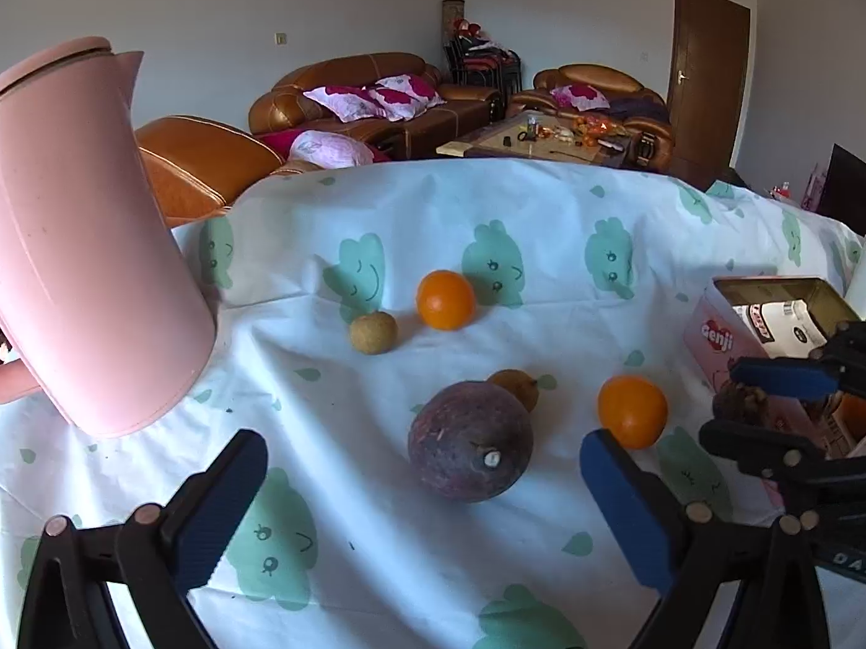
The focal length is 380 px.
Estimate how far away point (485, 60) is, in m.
3.15
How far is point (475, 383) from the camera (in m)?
0.15
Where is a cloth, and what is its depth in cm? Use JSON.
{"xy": [396, 596], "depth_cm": 11.9}
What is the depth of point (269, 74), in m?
2.03
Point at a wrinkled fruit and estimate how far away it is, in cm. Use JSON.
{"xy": [472, 433], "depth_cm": 13.0}
